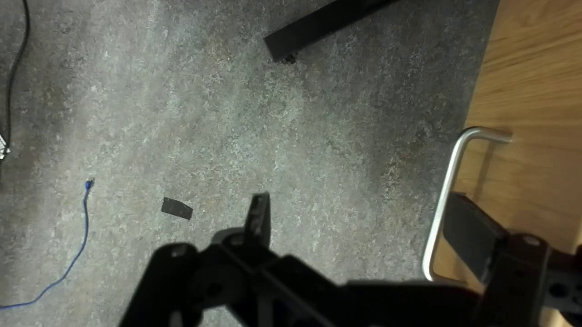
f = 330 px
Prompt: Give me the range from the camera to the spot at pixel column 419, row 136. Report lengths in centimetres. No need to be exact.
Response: It's roughly 98 cm from the lens.

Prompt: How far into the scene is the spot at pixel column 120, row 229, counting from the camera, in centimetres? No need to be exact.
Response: The depth is 111 cm.

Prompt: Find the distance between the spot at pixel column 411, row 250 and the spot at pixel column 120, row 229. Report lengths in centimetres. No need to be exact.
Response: Somewhere around 93 cm.

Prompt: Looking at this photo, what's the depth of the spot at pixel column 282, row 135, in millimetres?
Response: Approximately 1028 mm.

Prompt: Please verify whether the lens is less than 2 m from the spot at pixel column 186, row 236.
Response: yes

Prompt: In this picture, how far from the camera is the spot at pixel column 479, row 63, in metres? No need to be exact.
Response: Around 0.94 m.

